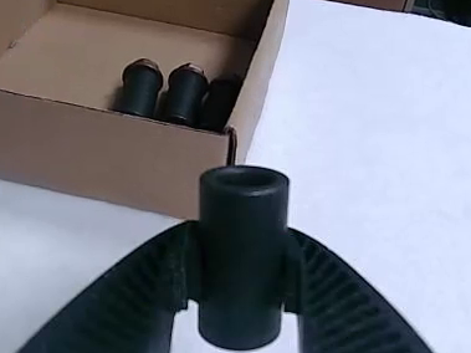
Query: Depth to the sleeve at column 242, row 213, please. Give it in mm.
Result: Approximately 119 mm.
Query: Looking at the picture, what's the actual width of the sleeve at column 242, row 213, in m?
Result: Approximately 0.020 m.
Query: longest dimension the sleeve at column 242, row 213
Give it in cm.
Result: Approximately 4.2 cm.
